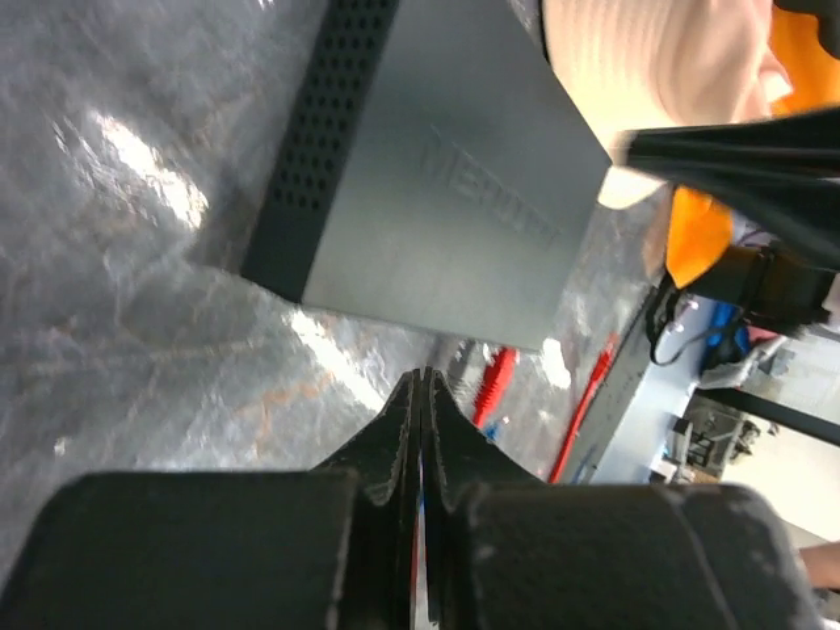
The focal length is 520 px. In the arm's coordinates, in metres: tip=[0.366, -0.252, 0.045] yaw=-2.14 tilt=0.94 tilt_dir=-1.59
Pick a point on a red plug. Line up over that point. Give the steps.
Red plug: at (496, 377)
Going straight down, the gripper lands at: (334, 340)
Gap right in the picture ≈ 0.099 m
Gap up in the picture ≈ -0.061 m
Picture right, in the arm's axes = (cos(yaw), sin(yaw)) = (cos(-2.14), sin(-2.14)) = (-0.539, -0.842)
Picture up, in the arm's axes = (-sin(yaw), cos(yaw)) = (0.842, -0.539)
Move = gap right × picture right + gap up × picture up = 0.099 × (-0.539, -0.842) + (-0.061) × (0.842, -0.539) = (-0.105, -0.050) m
Goal = tip + move = (0.366, -0.252) + (-0.105, -0.050) = (0.261, -0.302) m
Length of the move = √((-0.105)² + (-0.050)²) = 0.116 m
Lined up before the move (within 0.02 m)? 0.116 ≥ 0.02, so no
